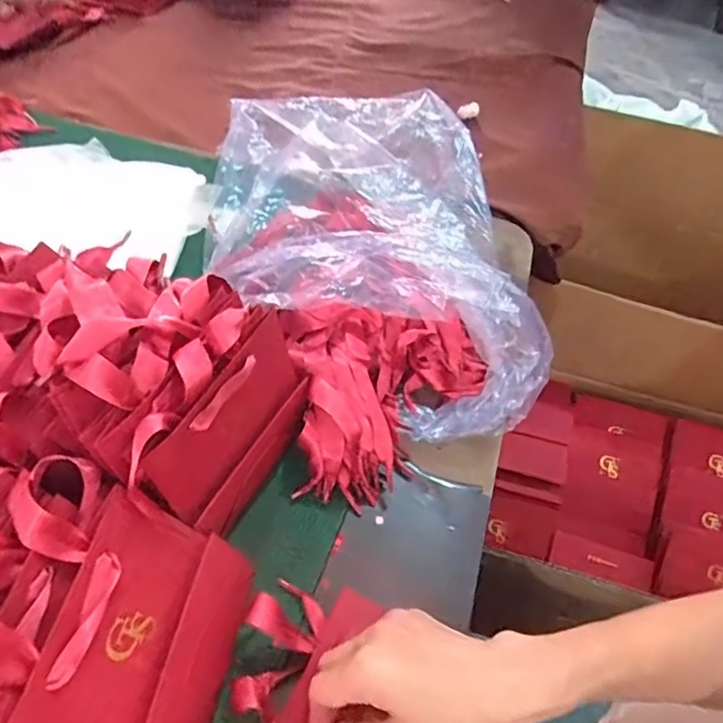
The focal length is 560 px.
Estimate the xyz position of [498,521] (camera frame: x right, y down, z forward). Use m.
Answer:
(0.190, 0.222, 0.781)

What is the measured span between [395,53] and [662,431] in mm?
744

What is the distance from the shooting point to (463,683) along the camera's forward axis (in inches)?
12.31

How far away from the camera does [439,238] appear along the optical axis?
50.3 centimetres

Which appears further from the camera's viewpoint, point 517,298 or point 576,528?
point 576,528

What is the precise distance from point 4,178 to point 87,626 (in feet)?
1.799

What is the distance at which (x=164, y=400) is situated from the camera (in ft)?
1.132

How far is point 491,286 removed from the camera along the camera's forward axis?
0.483 metres

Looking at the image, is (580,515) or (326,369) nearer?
(326,369)

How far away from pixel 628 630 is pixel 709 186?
0.991 m

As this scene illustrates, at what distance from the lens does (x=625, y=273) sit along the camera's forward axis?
1.247 m

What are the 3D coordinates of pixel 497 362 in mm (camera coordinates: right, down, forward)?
(118, 1, 489)

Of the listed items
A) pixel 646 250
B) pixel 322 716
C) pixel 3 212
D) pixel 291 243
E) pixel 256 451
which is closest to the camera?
pixel 322 716

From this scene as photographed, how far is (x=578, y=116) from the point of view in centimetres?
98.8

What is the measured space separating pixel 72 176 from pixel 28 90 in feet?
0.980

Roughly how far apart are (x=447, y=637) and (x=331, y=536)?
0.440 ft

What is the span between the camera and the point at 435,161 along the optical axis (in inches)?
25.34

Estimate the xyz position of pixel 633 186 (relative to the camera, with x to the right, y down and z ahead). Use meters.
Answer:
(0.526, -0.340, 1.092)

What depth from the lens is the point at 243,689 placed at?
0.359m

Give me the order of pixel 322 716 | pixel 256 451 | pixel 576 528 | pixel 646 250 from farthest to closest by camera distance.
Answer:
pixel 646 250 > pixel 576 528 > pixel 256 451 > pixel 322 716

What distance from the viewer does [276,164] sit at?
2.071ft

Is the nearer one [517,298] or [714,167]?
[517,298]

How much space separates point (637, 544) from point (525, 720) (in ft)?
1.800
